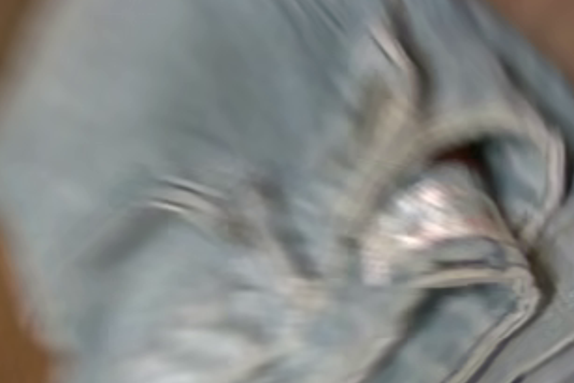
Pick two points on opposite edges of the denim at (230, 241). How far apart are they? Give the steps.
Real size: about 19.8 cm
Opposite edges: (56, 360), (526, 41)
Size in pixels = sqrt((526 - 56)^2 + (360 - 41)^2) = 568 px
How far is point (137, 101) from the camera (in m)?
0.235
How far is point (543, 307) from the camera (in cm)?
14.6
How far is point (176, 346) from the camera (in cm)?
21.1
